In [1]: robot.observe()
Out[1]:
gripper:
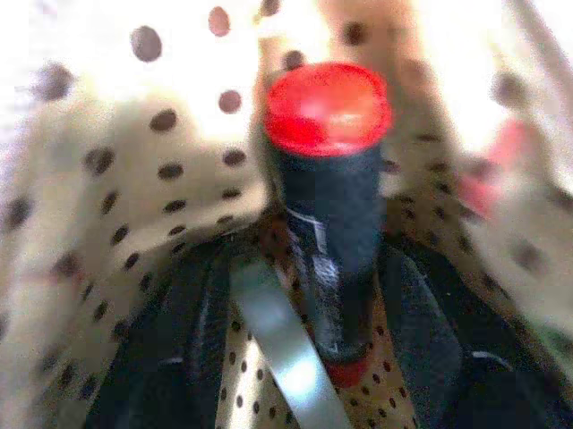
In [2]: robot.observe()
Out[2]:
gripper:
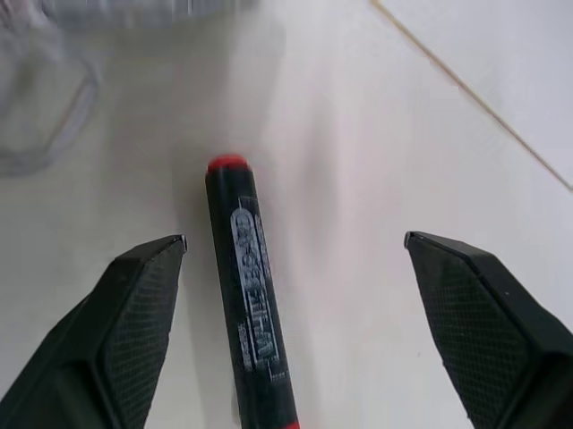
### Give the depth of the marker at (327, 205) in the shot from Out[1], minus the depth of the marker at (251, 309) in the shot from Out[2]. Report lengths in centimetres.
-5.5 centimetres

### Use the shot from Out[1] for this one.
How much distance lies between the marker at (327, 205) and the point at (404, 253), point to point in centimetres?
about 2.4 centimetres

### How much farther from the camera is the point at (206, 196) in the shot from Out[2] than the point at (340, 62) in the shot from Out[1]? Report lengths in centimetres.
7.9 centimetres

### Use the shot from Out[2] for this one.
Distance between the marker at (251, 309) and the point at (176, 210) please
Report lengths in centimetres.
about 4.8 centimetres

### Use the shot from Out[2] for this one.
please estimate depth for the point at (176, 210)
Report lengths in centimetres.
about 13.8 centimetres

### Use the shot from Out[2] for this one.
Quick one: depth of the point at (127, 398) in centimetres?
about 6.3 centimetres

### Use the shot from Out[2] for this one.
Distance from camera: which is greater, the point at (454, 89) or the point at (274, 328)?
the point at (454, 89)

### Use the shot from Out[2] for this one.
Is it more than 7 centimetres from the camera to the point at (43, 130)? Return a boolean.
true

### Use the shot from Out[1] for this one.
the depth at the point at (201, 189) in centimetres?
about 7.7 centimetres

